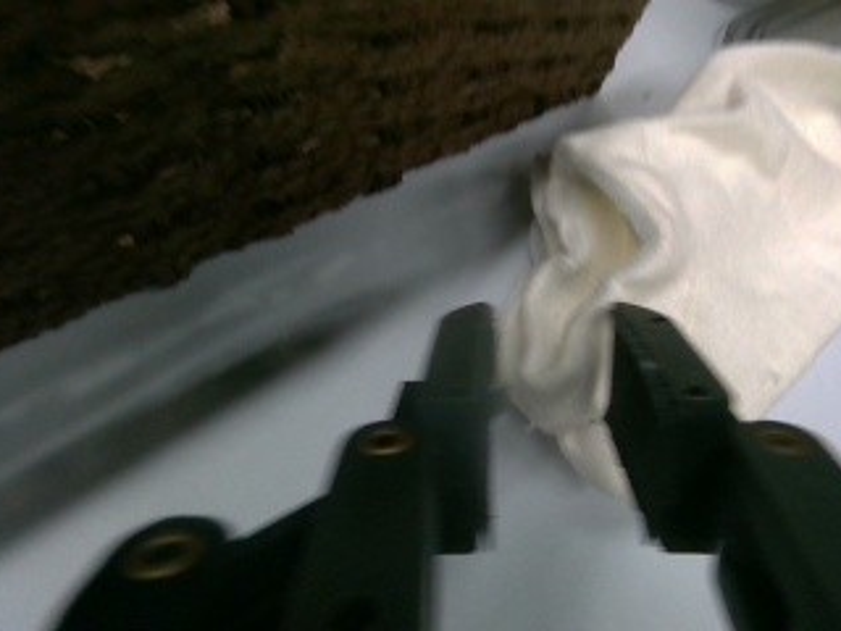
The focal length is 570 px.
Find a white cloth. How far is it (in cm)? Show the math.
Location: (726, 209)
Opposite edges: (630, 125), (783, 391)
Span in the image = √((783 - 630)² + (391 - 125)²) = 307 px
Real span ≈ 6.2 cm
Distance = focal length × real span / span in the image = 570 × 6.2 / 307 = 11.5 cm
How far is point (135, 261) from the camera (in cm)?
10.5
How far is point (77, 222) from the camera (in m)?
0.092
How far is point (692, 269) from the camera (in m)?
0.110
